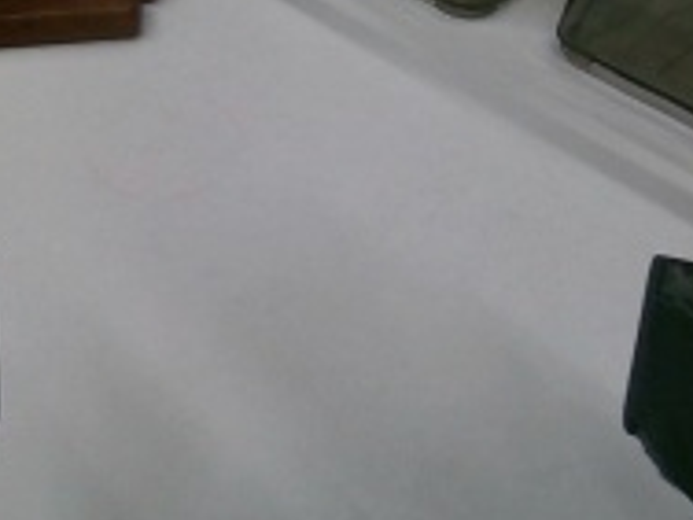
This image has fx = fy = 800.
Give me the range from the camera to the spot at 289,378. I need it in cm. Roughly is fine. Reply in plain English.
The camera is separated from the spot at 289,378 by 15 cm.
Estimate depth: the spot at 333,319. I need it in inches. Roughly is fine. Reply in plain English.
The range from the camera to the spot at 333,319 is 6 in.
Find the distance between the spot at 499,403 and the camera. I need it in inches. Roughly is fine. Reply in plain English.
The spot at 499,403 has a depth from the camera of 6 in.
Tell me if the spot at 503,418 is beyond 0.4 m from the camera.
no
